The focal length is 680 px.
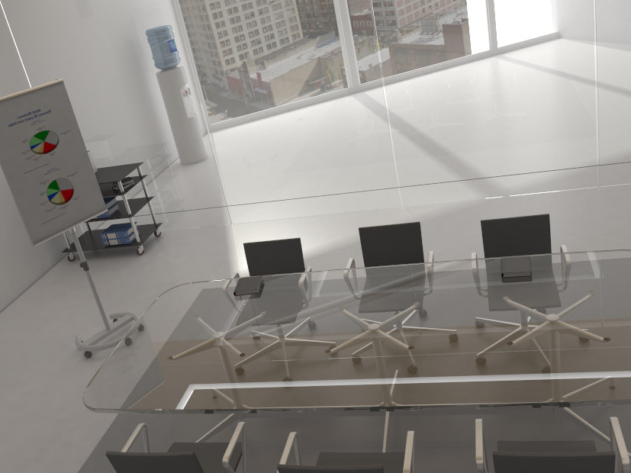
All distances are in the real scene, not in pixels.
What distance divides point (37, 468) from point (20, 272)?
3099 millimetres

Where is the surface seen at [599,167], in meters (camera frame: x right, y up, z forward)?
(2.66, 0.65, 6.42)

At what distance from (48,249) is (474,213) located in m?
4.50

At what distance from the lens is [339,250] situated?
6304mm

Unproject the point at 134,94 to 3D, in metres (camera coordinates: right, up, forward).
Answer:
(-1.88, 1.47, 7.03)

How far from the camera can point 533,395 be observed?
2881 millimetres

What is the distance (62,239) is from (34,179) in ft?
9.31

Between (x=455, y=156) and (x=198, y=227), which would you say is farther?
(x=198, y=227)

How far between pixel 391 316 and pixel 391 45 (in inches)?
136

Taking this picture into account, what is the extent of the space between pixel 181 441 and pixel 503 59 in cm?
431

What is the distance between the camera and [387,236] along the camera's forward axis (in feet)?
15.2

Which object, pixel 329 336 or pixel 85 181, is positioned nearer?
pixel 329 336

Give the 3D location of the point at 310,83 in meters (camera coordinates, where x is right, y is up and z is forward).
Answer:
(-0.05, 1.49, 6.61)

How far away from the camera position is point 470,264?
4045 millimetres

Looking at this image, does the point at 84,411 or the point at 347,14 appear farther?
the point at 347,14

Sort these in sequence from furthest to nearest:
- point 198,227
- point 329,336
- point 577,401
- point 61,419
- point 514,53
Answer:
point 198,227
point 514,53
point 61,419
point 329,336
point 577,401

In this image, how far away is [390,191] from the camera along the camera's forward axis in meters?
6.92

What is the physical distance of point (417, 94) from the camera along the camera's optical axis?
6.45 m

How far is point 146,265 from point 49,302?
0.99 meters

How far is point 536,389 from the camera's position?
2914 millimetres

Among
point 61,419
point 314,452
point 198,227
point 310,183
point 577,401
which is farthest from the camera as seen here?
point 198,227

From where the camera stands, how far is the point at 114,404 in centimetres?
340

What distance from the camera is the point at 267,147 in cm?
698
